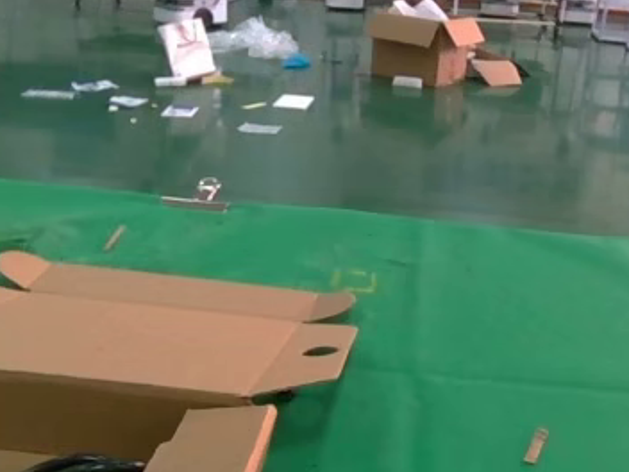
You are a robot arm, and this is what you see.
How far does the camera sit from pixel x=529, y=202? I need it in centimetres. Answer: approx. 270.4cm
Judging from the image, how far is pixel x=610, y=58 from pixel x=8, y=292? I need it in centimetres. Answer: approx. 490.1cm
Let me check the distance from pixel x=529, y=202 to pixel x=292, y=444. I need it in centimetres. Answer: approx. 243.6cm
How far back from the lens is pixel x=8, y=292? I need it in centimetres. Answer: approx. 57.6cm
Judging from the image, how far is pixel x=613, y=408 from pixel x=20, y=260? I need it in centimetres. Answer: approx. 50.1cm
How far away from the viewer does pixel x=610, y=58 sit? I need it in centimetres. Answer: approx. 470.1cm
